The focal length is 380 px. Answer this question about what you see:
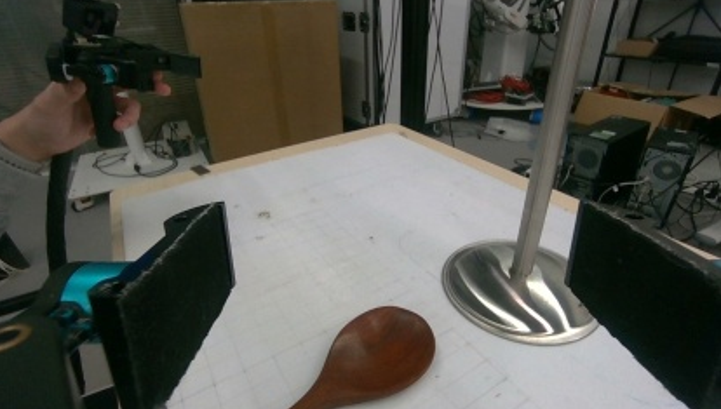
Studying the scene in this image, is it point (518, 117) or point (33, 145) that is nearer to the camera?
point (33, 145)

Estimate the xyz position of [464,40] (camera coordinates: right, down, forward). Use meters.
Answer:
(0.743, -1.174, 2.704)

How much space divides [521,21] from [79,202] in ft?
10.02

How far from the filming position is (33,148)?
38.6 centimetres

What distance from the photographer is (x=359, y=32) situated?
85.78 inches

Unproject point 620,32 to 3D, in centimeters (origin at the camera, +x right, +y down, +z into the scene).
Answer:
(202.1, -133.9, 292.1)

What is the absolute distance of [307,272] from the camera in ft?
1.32

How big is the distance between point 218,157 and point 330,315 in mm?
1831

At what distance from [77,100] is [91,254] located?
55.99 inches

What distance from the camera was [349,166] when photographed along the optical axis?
0.65m

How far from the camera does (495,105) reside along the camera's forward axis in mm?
2824

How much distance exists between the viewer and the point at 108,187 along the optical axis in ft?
6.23

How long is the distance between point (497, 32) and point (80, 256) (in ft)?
10.05

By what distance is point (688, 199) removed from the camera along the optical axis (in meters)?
1.73

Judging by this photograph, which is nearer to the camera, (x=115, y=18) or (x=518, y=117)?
(x=115, y=18)

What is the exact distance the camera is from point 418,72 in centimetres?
150.9

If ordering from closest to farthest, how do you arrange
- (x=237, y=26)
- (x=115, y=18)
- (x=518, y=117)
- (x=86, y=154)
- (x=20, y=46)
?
1. (x=115, y=18)
2. (x=237, y=26)
3. (x=20, y=46)
4. (x=86, y=154)
5. (x=518, y=117)
